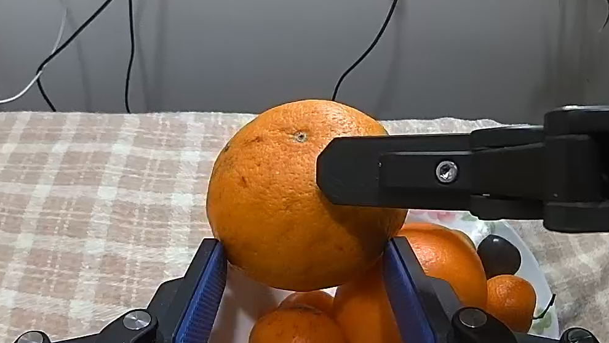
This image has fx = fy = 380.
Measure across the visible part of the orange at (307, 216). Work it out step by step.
Real size ~ 6.5 cm
Edge pixels: (279, 106), (325, 287)
Size in the image = sqrt((325 - 279)**2 + (287 - 106)**2) = 187 px
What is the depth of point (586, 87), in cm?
52.8
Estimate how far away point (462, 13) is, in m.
0.417
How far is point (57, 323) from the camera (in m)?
0.145
